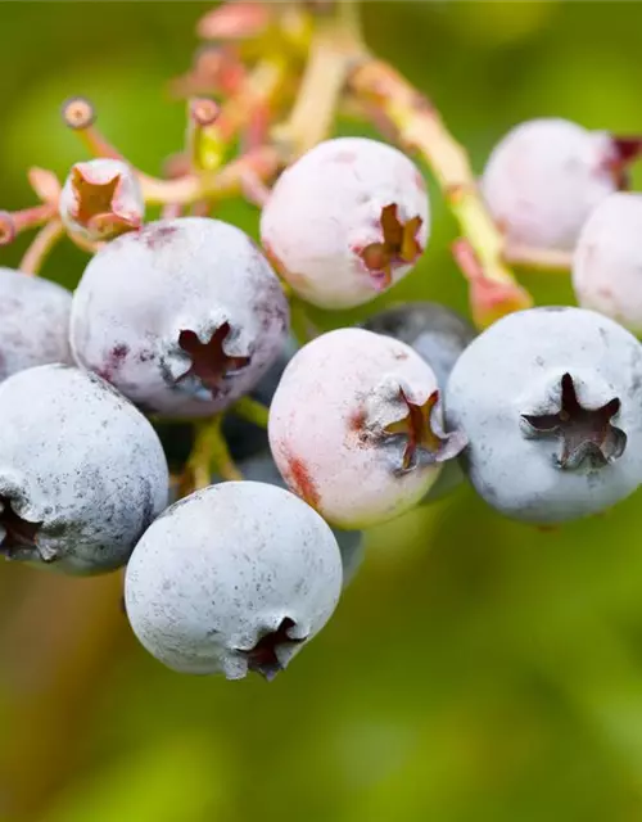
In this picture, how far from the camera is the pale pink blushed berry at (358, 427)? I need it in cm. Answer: 11.3
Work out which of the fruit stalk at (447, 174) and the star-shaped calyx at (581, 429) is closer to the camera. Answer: star-shaped calyx
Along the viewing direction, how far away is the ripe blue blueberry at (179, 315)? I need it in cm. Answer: 11.3
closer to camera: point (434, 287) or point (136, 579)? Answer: point (136, 579)
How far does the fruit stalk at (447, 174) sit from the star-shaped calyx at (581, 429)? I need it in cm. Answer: 3.3
